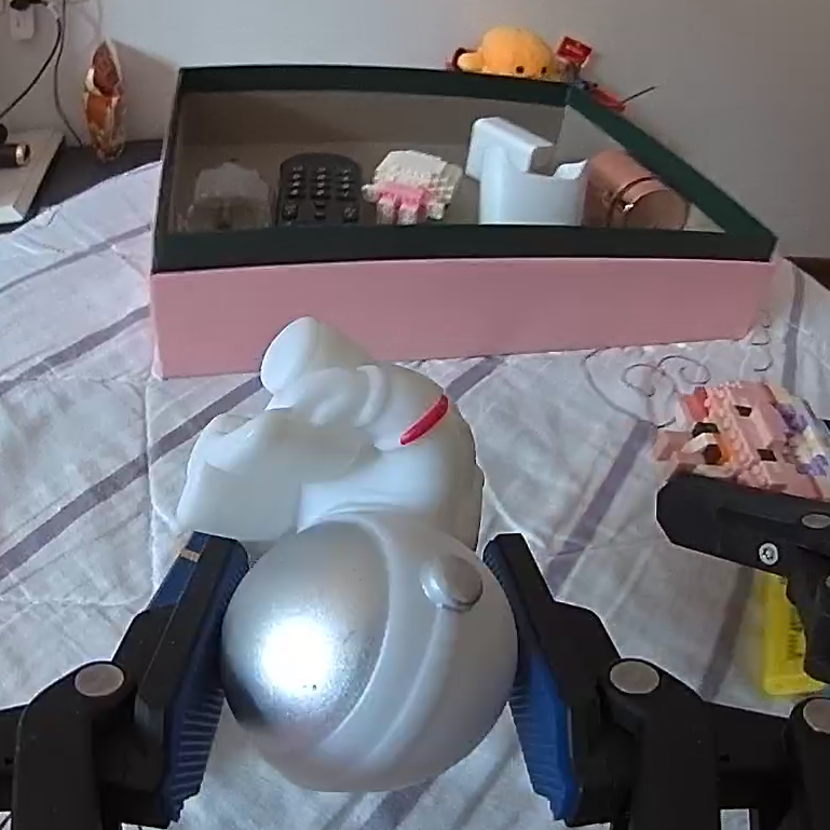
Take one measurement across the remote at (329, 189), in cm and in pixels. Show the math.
Physical span ≈ 4.4 cm
Endpoints: (276, 189), (362, 189)
Apparent span = 362 - 276 = 86 px
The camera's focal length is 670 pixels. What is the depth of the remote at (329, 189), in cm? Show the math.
Depth = focal length * physical span / apparent span = 670 * 4.4 / 86 = 34.3 cm
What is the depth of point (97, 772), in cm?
6.1
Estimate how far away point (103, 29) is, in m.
1.093
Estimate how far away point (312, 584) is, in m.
0.083
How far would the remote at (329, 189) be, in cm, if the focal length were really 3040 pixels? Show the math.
Depth = focal length * physical span / apparent span = 3040 * 4.4 / 86 = 155.5 cm
